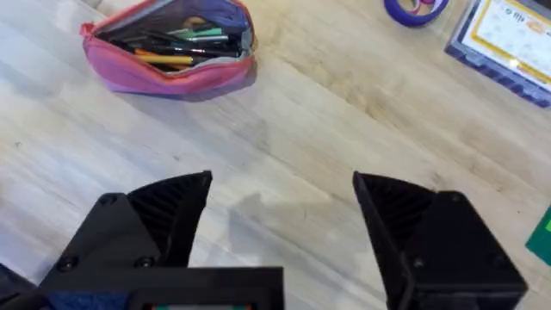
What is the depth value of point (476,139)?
19.5in

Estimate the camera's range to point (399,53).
19.8in

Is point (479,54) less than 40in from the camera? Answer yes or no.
yes

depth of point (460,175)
19.1in

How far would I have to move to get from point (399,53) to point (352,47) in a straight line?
3.1in

